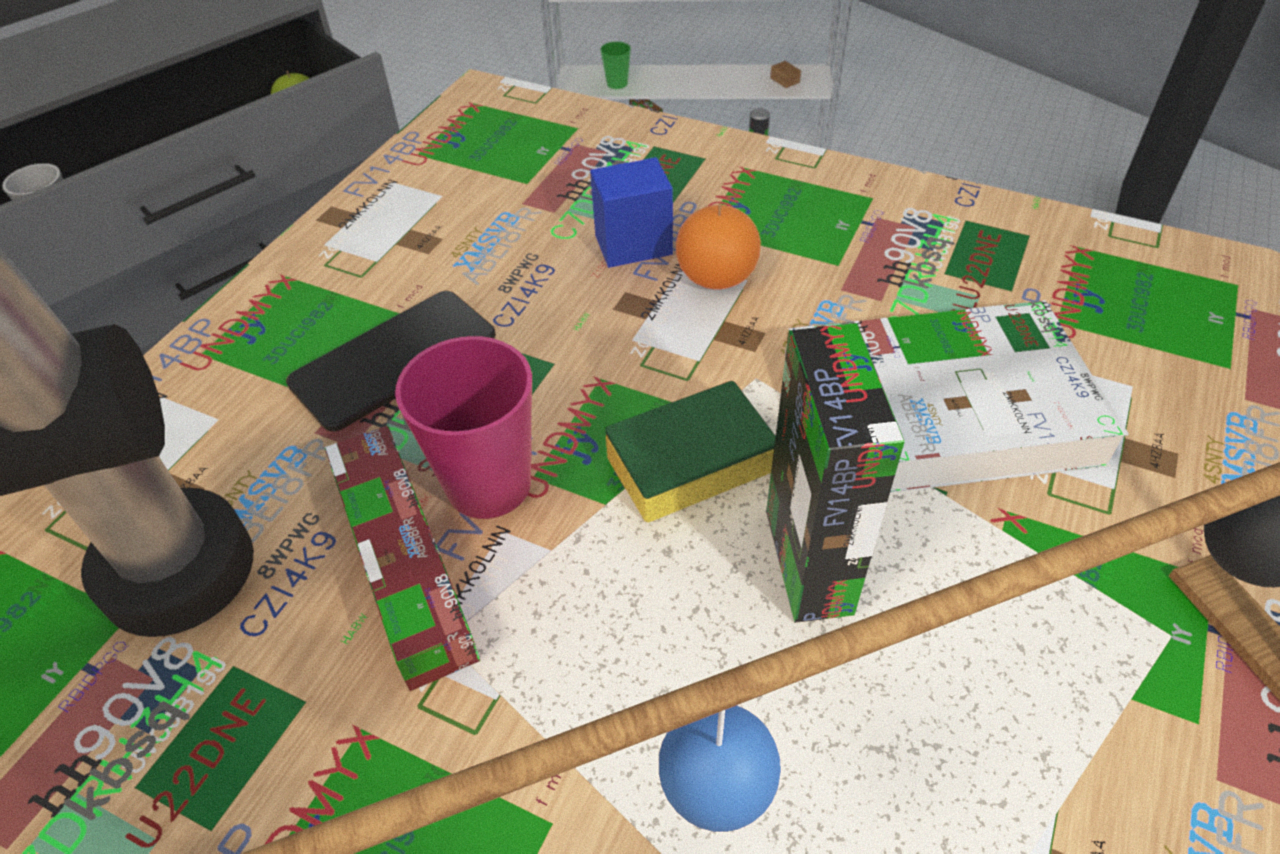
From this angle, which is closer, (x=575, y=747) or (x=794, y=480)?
(x=575, y=747)

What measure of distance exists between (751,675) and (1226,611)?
0.450 m

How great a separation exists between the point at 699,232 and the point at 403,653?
40.0 centimetres

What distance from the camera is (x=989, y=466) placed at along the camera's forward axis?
25.21 inches

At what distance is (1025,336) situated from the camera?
0.694 m

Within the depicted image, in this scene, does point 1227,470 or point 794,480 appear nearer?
point 794,480

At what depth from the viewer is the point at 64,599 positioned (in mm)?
610

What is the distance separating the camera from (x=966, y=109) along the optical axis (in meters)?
2.692

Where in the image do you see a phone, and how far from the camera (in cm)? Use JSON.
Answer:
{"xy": [380, 360], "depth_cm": 73.6}

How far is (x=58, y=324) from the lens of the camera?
1.494 ft

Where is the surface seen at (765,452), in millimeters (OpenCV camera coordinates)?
(86, 17, 638)

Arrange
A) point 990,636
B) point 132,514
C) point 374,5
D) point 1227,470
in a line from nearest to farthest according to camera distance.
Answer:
point 132,514 → point 990,636 → point 1227,470 → point 374,5

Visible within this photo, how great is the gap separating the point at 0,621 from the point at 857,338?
56.4 cm

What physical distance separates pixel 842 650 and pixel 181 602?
45.7cm

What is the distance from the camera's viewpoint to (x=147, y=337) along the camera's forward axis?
1.416 meters

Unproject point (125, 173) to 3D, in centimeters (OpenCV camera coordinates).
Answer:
(-67.1, -33.1, 122.0)

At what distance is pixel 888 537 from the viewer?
622 mm

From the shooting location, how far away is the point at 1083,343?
2.419 feet
